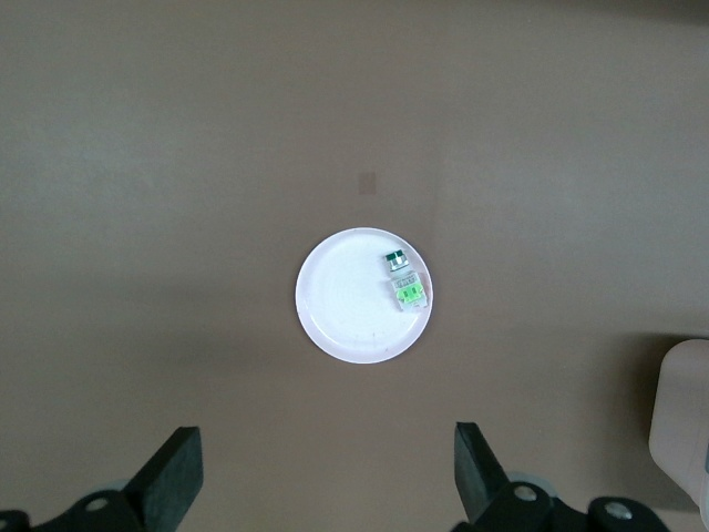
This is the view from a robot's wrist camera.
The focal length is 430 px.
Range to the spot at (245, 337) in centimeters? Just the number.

60.0

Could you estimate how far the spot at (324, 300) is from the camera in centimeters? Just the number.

59.1

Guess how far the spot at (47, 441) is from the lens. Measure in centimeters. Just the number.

61.3

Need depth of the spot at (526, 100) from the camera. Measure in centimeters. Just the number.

57.0

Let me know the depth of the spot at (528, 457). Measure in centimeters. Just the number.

61.3

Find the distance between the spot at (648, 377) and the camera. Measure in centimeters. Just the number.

60.3

